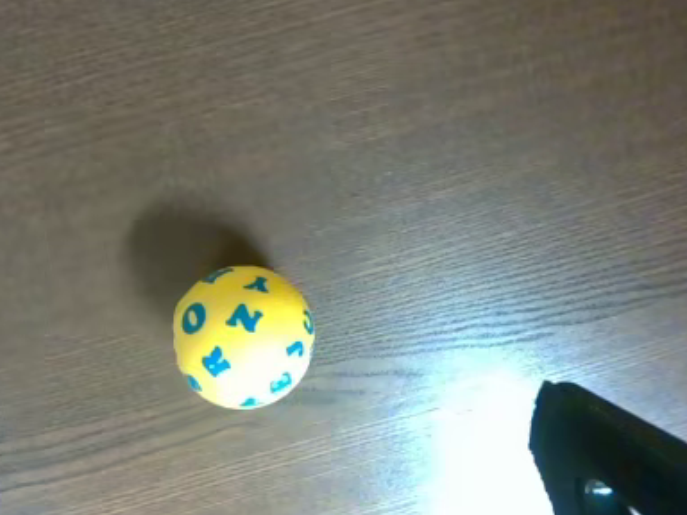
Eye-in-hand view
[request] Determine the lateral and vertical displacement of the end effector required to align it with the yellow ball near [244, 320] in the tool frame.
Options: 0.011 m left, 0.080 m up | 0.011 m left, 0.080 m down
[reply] 0.011 m left, 0.080 m down
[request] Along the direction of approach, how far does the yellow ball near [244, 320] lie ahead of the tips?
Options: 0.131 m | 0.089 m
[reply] 0.131 m
